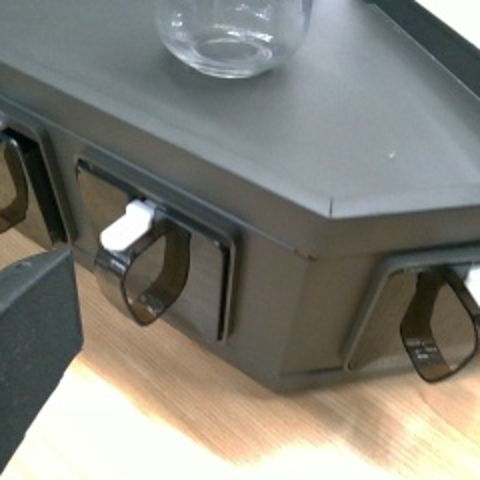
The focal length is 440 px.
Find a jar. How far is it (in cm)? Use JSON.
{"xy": [233, 37], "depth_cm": 20.1}
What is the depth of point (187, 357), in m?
0.25
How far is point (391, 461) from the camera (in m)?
0.22
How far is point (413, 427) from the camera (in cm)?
23.1
